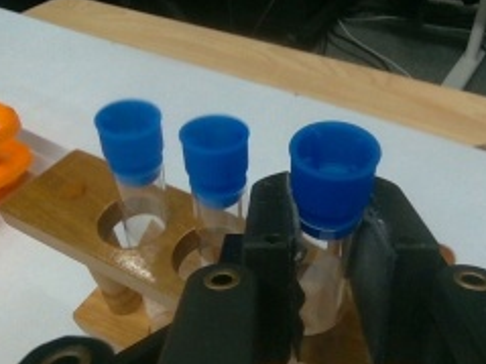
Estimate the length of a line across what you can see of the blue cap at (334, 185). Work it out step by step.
Physical size ≈ 2.0 cm
Endpoints: (334, 123), (334, 236)
Size in the image = 236 - 123 = 113 px
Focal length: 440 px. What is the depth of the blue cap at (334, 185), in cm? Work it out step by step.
Depth = focal length * physical size / size in the image = 440 * 2.0 / 113 = 7.8 cm
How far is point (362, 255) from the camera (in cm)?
8.1
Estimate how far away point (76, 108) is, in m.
0.339
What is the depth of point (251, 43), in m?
0.451
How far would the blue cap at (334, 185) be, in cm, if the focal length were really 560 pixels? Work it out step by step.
Depth = focal length * physical size / size in the image = 560 * 2.0 / 113 = 9.9 cm
